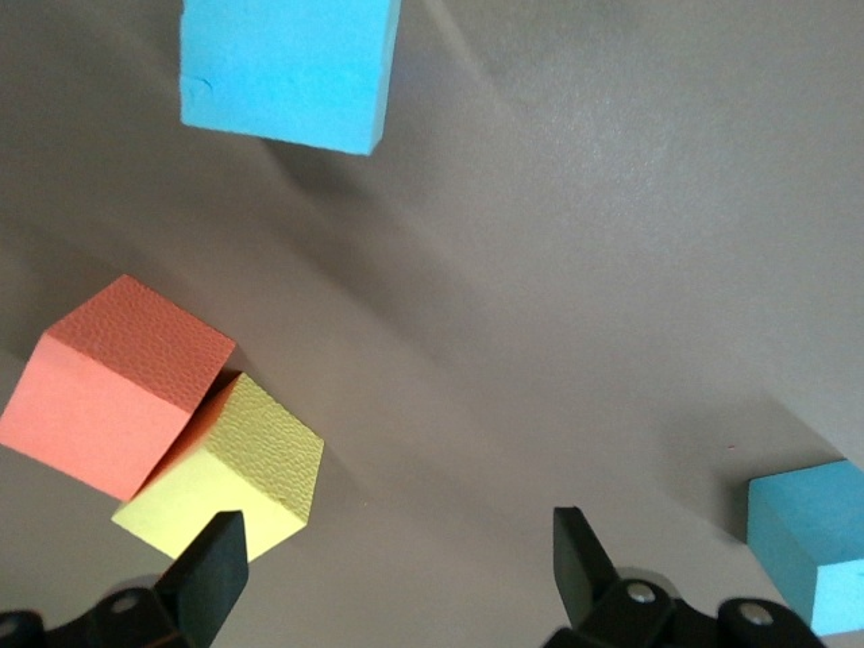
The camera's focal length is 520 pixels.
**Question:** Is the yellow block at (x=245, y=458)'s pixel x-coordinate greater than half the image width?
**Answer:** No.

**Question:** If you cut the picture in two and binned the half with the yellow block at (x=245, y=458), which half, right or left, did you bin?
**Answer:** Left.

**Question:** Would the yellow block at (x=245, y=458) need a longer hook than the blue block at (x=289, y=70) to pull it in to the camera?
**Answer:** Yes.

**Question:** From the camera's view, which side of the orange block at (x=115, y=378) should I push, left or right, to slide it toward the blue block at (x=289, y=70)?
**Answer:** Left.

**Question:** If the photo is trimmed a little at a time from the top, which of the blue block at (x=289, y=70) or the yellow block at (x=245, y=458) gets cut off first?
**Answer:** The blue block.

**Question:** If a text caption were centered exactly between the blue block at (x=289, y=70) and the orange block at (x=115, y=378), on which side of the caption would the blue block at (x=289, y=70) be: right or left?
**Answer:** Right.

